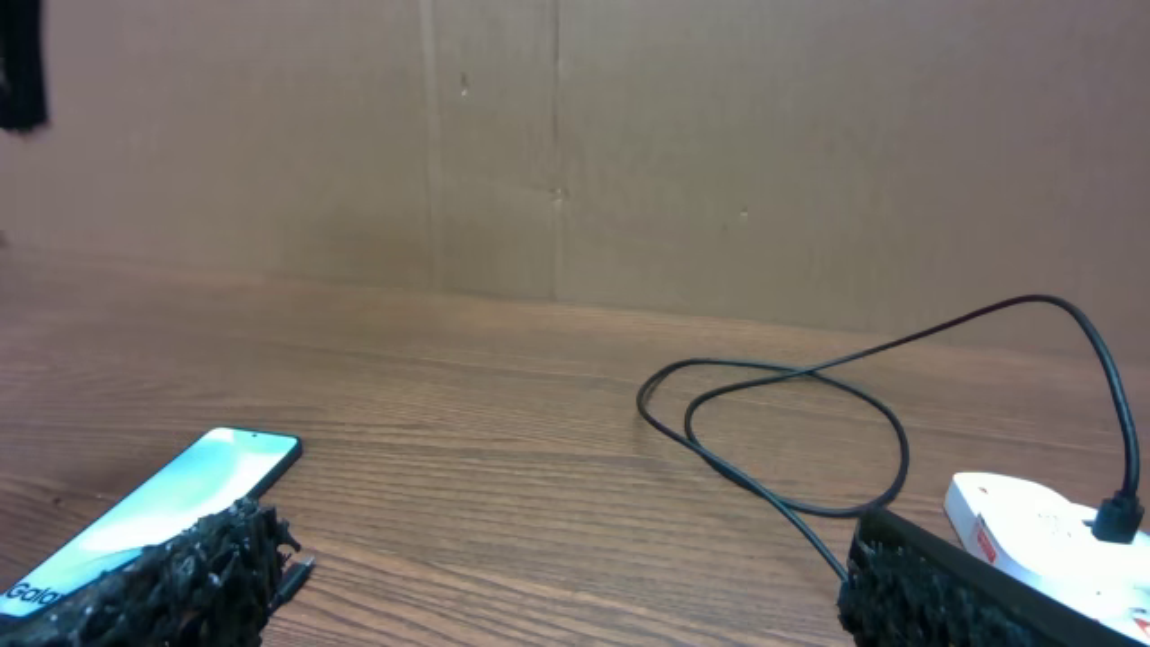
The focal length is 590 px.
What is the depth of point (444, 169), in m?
0.635
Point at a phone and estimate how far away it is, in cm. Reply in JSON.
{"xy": [225, 469], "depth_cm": 37.9}
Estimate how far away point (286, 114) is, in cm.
65.6
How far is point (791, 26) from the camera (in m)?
0.510
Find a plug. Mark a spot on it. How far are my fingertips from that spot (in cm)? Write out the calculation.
Where the fingertips would meet: pixel (568, 535), depth ≈ 9.5 cm
Plug: pixel (1120, 511), depth ≈ 28.2 cm
Forward = object depth − fingertip depth = 28.2 − 9.5 = 18.7 cm
Right of the fingertips ≈ 26.8 cm
Down from the fingertips ≈ 5.8 cm
Distance = √(forward² + right² + down²) = √(18.7² + 26.8² + 5.8²) = 33.2 cm
